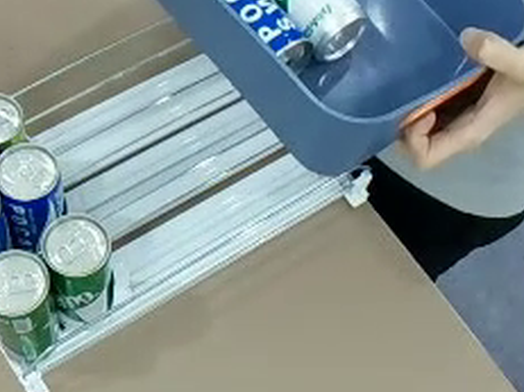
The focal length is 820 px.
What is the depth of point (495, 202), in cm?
84.9
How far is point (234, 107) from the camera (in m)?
0.826
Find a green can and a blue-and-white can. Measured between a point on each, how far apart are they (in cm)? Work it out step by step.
Green can: pixel (17, 277), depth: about 59.1 cm
Blue-and-white can: pixel (26, 173), depth: about 62.6 cm
Offset across the image: about 8.0 cm
Depth offset = 62.6 - 59.1 = 3.5 cm
Distance = sqrt(offset across the image^2 + depth offset^2) = sqrt(8.0^2 + 3.5^2) = 8.7 cm
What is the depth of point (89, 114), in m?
0.811
